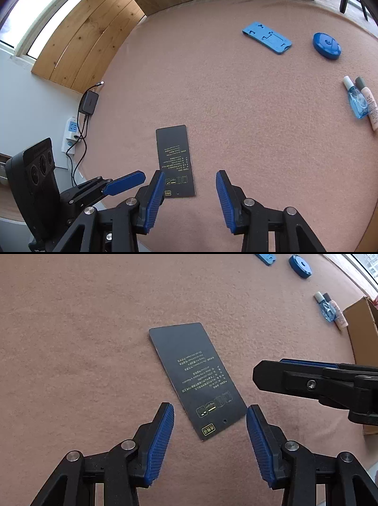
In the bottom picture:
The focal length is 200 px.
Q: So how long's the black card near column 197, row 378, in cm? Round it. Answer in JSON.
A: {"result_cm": 10}
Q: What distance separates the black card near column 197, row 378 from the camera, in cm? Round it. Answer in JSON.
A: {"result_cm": 16}
